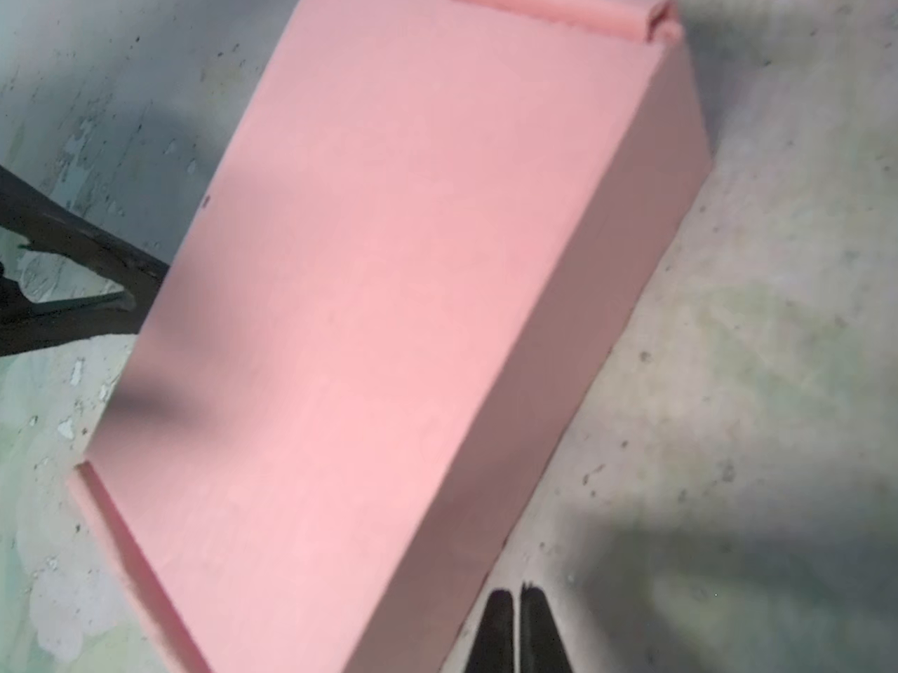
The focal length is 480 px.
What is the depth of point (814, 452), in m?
0.095
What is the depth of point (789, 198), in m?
0.105
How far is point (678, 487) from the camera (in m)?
0.105
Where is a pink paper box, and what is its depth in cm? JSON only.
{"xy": [463, 172], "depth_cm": 9.5}
